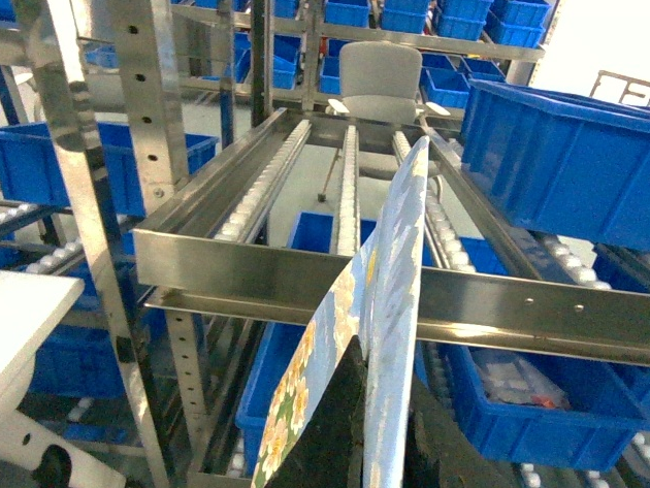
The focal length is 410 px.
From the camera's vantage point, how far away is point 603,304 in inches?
18.46

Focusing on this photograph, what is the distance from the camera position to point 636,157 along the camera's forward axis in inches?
20.76

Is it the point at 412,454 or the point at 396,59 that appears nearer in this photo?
the point at 412,454

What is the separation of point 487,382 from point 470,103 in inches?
27.25

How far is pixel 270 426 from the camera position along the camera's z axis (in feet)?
0.579

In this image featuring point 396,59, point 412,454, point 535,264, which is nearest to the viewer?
point 412,454

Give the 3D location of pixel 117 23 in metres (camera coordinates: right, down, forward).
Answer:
(-0.225, -0.240, 0.452)

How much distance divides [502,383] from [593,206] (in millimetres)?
640

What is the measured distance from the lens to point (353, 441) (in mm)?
66

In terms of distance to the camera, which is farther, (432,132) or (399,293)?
(432,132)

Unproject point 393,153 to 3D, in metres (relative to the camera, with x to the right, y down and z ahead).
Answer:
(0.210, -0.278, 1.263)

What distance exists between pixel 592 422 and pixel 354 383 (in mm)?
960

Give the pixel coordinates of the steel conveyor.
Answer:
(305, 270)

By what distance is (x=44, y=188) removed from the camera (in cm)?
106.7

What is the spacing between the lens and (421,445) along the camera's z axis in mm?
65

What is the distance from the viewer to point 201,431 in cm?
87.0

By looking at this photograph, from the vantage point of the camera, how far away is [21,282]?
623 millimetres

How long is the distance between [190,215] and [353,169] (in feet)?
1.432
